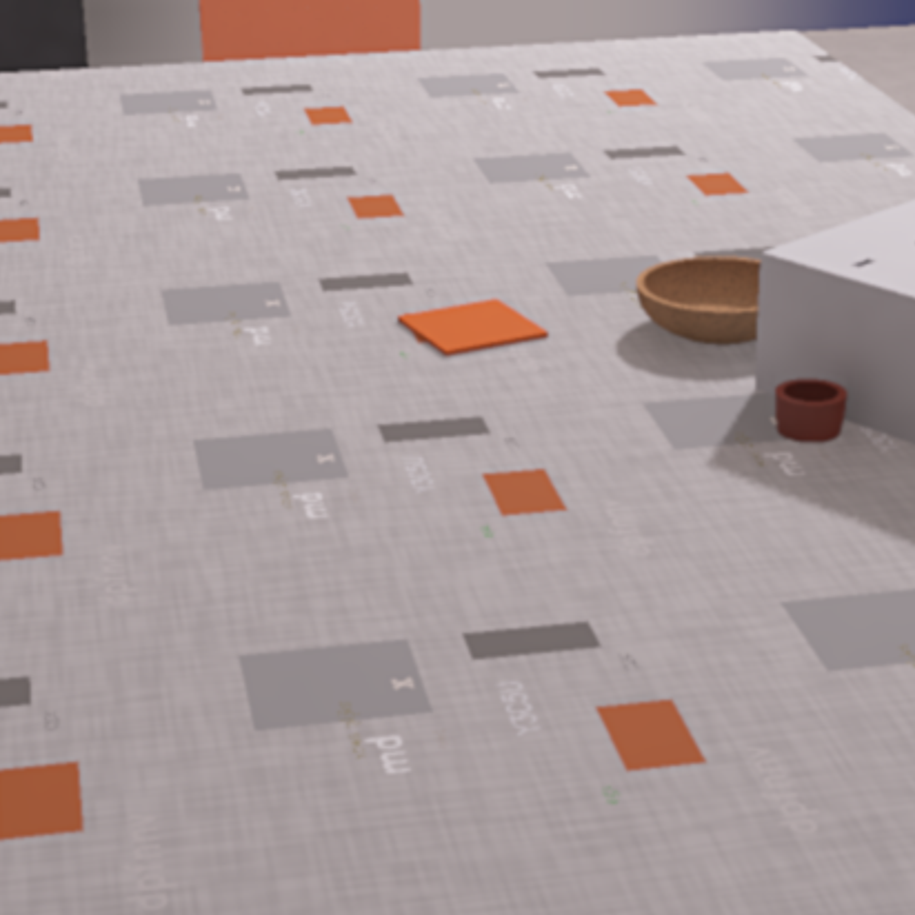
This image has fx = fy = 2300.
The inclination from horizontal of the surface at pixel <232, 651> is 0 deg.
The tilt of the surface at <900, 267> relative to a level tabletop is 0 deg.
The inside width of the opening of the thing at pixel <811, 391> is 2.4 cm.
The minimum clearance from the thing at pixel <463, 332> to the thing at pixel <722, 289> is 4.7 cm.
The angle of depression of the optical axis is 23 deg.
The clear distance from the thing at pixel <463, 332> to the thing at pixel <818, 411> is 15.0 cm.
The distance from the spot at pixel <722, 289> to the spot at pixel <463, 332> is 13.9 cm.
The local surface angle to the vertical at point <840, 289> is 1 deg.
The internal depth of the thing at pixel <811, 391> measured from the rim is 1.7 cm.
